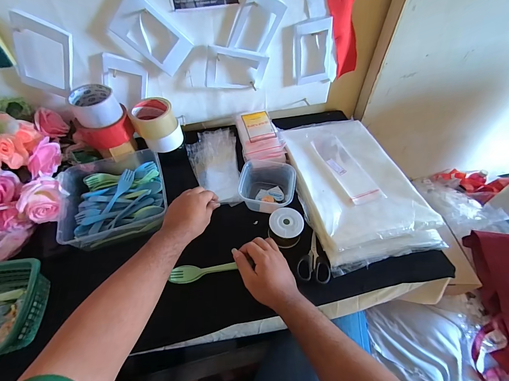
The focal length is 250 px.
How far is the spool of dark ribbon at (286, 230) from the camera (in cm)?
50.5
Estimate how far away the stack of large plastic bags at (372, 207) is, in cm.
58.3
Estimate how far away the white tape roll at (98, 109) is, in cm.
51.6
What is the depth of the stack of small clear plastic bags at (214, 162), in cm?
62.4
